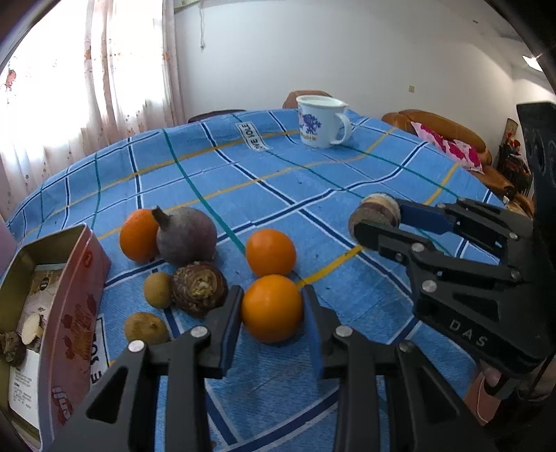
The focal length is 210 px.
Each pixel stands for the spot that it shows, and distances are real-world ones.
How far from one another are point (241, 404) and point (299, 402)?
0.102 feet

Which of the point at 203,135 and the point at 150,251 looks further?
the point at 203,135

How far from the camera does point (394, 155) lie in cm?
31.8

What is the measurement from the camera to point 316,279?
153 millimetres

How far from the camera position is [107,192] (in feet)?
0.903

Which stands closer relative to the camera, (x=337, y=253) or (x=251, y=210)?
(x=337, y=253)

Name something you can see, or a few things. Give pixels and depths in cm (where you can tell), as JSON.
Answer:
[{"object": "blue checked tablecloth", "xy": [312, 180], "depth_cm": 26.2}, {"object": "orange", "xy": [271, 307], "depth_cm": 9.9}, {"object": "open pink tin", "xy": [74, 299]}, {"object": "purple round fruit", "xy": [186, 236], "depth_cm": 14.0}, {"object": "white mug", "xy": [321, 121], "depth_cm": 34.5}]

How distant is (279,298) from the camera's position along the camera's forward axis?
10.2 centimetres

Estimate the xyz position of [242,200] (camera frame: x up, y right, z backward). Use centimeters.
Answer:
(4.2, -3.3, -23.4)

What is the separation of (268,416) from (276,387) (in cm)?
1.8

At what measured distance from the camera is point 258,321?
0.322 feet

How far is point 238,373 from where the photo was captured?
101 mm

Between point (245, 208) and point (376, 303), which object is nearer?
point (376, 303)

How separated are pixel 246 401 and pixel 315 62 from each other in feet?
8.751

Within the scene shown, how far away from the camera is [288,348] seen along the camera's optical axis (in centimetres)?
11.4

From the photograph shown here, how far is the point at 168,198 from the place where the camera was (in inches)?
9.73

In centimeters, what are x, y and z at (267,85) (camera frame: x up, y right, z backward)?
(169.5, -5.1, -193.3)

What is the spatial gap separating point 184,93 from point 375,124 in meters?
2.417
